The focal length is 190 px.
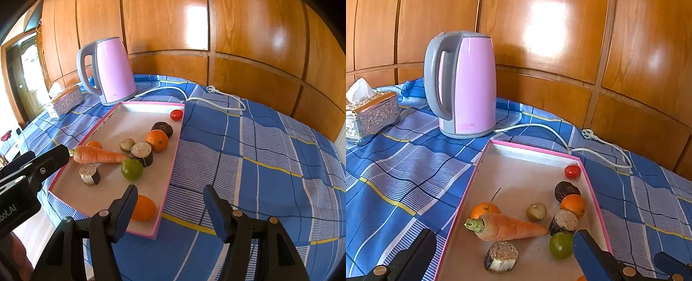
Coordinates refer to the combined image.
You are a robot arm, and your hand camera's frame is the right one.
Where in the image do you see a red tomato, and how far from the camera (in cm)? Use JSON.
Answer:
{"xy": [573, 170], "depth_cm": 34.2}

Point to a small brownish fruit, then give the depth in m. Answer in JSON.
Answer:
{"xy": [536, 211], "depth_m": 0.234}

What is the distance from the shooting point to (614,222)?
267 millimetres

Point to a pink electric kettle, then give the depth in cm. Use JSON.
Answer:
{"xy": [464, 85], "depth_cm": 37.2}

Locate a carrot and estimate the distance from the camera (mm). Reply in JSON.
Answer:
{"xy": [512, 227], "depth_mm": 179}

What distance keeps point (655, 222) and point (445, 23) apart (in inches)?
31.52

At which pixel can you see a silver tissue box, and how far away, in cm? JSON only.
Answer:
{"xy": [368, 116], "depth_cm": 36.7}

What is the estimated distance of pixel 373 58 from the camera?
64.1 centimetres

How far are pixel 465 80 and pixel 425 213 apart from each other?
26.7 centimetres

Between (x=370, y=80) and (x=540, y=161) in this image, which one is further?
(x=370, y=80)

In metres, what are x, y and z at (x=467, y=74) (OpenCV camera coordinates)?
(-0.101, -0.138, 0.367)

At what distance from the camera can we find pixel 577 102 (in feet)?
1.811

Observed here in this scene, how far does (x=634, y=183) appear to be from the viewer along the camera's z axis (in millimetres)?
381

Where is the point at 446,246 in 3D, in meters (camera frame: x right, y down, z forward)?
(-0.070, 0.101, 0.155)

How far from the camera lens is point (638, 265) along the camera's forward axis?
0.623 ft

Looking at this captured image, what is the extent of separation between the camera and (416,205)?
0.224 metres

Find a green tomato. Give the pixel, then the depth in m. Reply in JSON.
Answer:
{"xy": [560, 245], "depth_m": 0.184}

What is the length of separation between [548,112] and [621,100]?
0.235 metres

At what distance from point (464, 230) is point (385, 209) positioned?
0.121 m

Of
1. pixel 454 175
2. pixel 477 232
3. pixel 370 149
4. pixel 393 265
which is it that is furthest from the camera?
pixel 370 149

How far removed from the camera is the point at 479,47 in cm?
35.8

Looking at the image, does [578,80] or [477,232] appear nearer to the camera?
[477,232]

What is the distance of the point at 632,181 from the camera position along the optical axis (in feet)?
1.268
